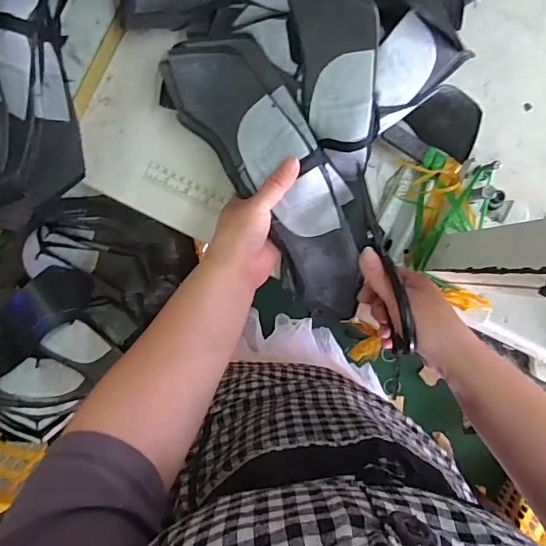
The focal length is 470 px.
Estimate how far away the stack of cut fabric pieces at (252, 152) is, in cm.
47.7
